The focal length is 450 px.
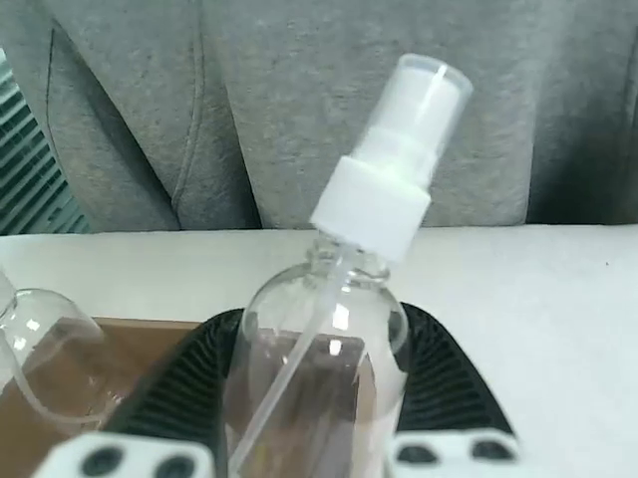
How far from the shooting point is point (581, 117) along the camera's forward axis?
24.2 centimetres

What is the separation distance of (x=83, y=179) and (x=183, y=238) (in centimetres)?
9.5

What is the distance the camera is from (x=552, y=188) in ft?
0.917

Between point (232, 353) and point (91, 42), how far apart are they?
9.23 inches

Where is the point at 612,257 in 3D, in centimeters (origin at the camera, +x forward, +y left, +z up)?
(23.9, -15.1, -1.0)

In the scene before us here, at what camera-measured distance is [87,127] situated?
1.075ft

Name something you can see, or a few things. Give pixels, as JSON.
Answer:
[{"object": "bottle", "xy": [316, 383]}]

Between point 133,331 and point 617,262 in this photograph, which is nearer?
point 133,331

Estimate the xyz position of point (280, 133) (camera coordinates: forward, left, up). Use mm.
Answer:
(244, 26, 57)

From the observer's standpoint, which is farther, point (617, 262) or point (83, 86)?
point (83, 86)

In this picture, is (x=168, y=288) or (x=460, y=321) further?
(x=168, y=288)

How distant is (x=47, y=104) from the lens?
316mm

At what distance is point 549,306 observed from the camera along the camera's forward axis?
229 mm

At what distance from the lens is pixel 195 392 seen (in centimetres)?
9.3

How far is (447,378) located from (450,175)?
163mm

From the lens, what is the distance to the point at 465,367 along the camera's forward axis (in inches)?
3.86

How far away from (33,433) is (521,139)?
0.270 meters

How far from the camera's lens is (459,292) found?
24.3 centimetres
